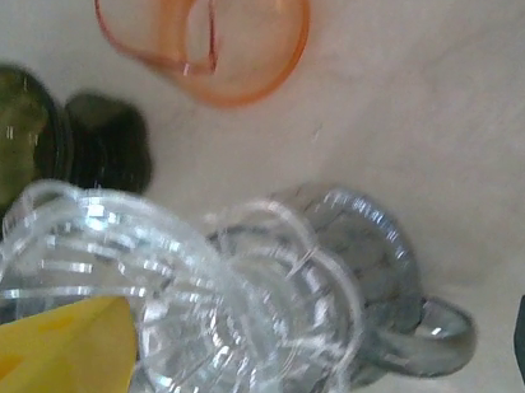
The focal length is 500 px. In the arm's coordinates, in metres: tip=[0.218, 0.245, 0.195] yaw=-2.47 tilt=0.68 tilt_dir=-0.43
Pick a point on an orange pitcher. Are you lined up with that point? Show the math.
Orange pitcher: at (209, 6)
Spot straight below the gripper: (445, 242)
Offset right in the image ≈ -0.145 m
Offset up in the image ≈ 0.152 m
Image right, in the arm's axes = (cos(yaw), sin(yaw)) = (cos(-2.47), sin(-2.47)) = (-0.783, -0.622)
Image up, in the arm's axes = (-sin(yaw), cos(yaw)) = (0.622, -0.783)
Move = offset right × image right + offset up × image up = -0.145 × (-0.783, -0.622) + 0.152 × (0.622, -0.783) = (0.208, -0.029) m
New position = tip + move = (0.218, 0.245) + (0.208, -0.029) = (0.426, 0.216) m
Distance to move = √(0.208² + (-0.029)²) = 0.210 m
Lined up (within 0.02 m)? 0.210 ≥ 0.02, so no
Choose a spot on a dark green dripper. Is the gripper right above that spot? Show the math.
Dark green dripper: at (5, 136)
Spot straight below the gripper: (445, 242)
Offset right in the image ≈ -0.270 m
Offset up in the image ≈ 0.067 m
Image right, in the arm's axes = (cos(yaw), sin(yaw)) = (cos(-2.47), sin(-2.47)) = (-0.783, -0.622)
Image up, in the arm's axes = (-sin(yaw), cos(yaw)) = (0.622, -0.783)
Move = offset right × image right + offset up × image up = -0.270 × (-0.783, -0.622) + 0.067 × (0.622, -0.783) = (0.253, 0.115) m
New position = tip + move = (0.218, 0.245) + (0.253, 0.115) = (0.471, 0.360) m
Distance to move = √(0.253² + 0.115²) = 0.278 m
Lined up (within 0.02 m)? 0.278 ≥ 0.02, so no
